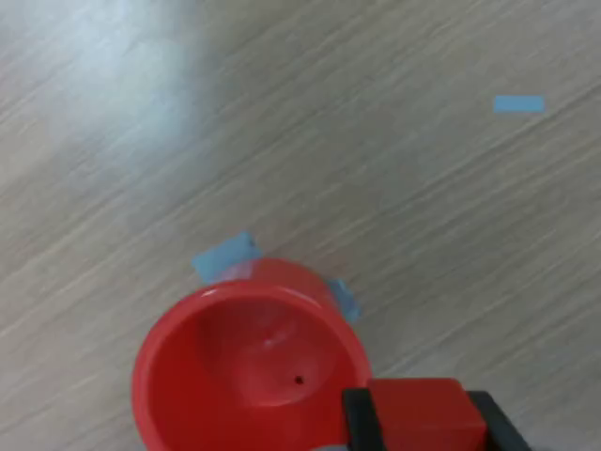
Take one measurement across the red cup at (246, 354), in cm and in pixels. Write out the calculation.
Real size ≈ 8.8 cm
Edges: (138, 354), (364, 354)
Size in the image = 364 - 138 = 226 px
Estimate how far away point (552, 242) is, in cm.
28.8
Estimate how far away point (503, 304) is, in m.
0.294
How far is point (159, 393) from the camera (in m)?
0.236
